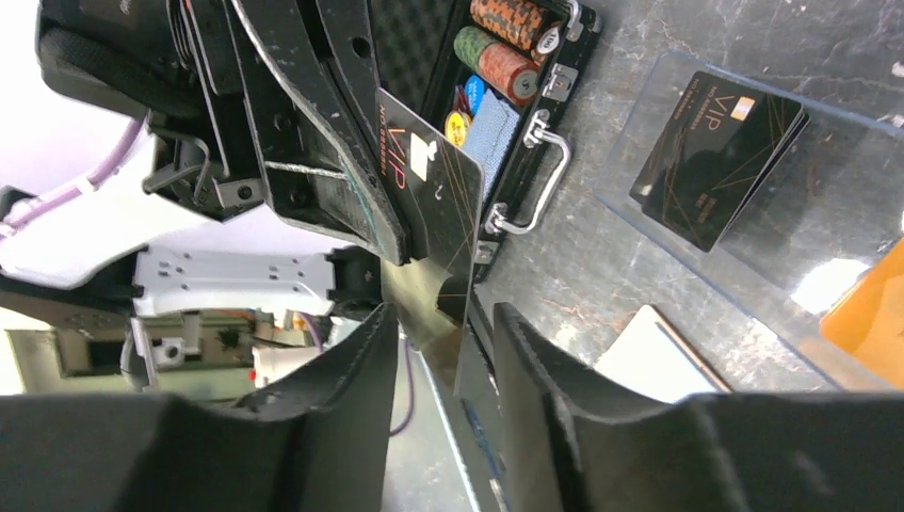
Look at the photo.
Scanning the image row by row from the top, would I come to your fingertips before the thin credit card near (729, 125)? no
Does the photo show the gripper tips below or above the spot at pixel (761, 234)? below
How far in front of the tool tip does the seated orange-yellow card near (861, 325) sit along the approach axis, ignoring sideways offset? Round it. 2 cm
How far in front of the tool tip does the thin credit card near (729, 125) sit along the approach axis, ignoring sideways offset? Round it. 13 cm
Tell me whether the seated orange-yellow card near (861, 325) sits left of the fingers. no
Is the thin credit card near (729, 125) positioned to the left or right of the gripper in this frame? right
